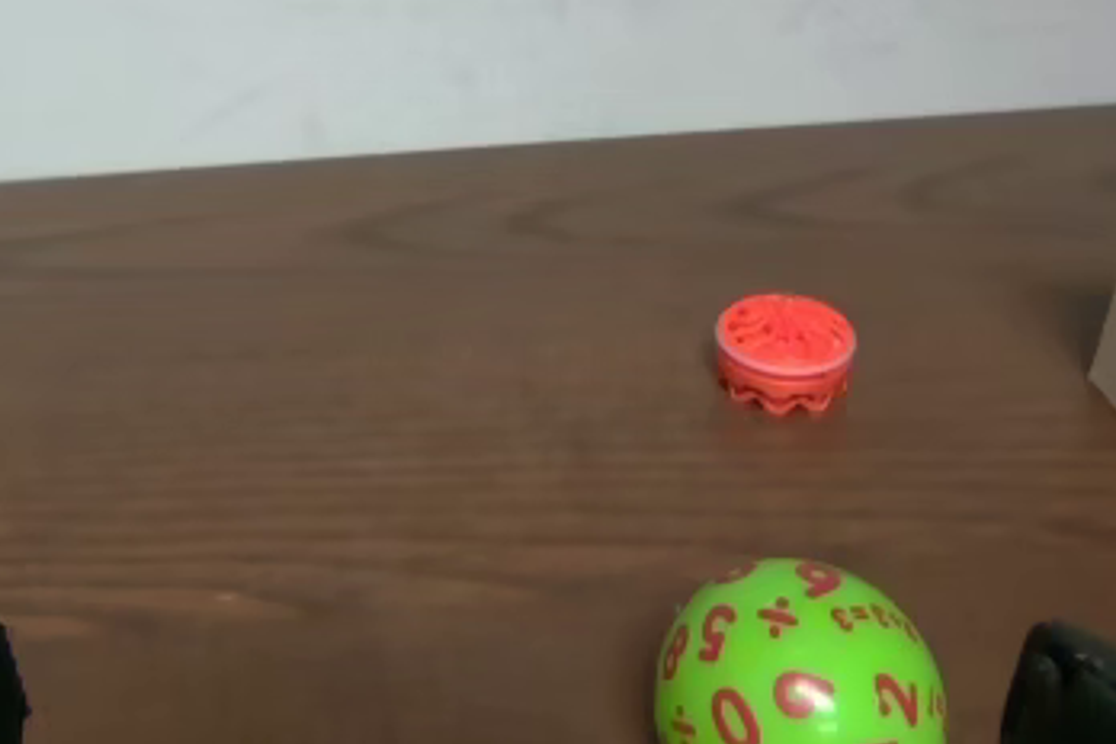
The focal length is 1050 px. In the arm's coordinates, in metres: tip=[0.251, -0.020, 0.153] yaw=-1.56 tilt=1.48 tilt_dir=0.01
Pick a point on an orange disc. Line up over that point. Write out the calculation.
Orange disc: at (784, 354)
Spot straight below the gripper: below the image
Offset right in the image ~ 0.102 m
Offset up in the image ~ 0.256 m
Image right, in the arm's axes = (cos(yaw), sin(yaw)) = (cos(-1.56), sin(-1.56)) = (0.011, -1.000)
Image up, in the arm's axes = (-sin(yaw), cos(yaw)) = (1.000, 0.011)
Move = offset right * image right + offset up * image up = 0.102 * (0.011, -1.000) + 0.256 * (1.000, 0.011) = (0.257, -0.099) m
Goal = tip + move = (0.251, -0.020) + (0.257, -0.099) = (0.508, -0.119) m
Length of the move = sqrt(0.257**2 + (-0.099)**2) = 0.275 m
Lined up before moving (within 0.02 m)? 0.275 >= 0.02, so no
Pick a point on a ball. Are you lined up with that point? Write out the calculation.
Ball: at (803, 710)
Spot straight below the gripper: below the image
Offset right in the image ~ 0.060 m
Offset up in the image ~ 0.075 m
Image right, in the arm's axes = (cos(yaw), sin(yaw)) = (cos(-1.56), sin(-1.56)) = (0.011, -1.000)
Image up, in the arm's axes = (-sin(yaw), cos(yaw)) = (1.000, 0.011)
Move = offset right * image right + offset up * image up = 0.060 * (0.011, -1.000) + 0.075 * (1.000, 0.011) = (0.076, -0.059) m
Goal = tip + move = (0.251, -0.020) + (0.076, -0.059) = (0.327, -0.079) m
Length of the move = sqrt(0.076**2 + (-0.059)**2) = 0.096 m
Lined up (within 0.02 m)? 0.096 >= 0.02, so no
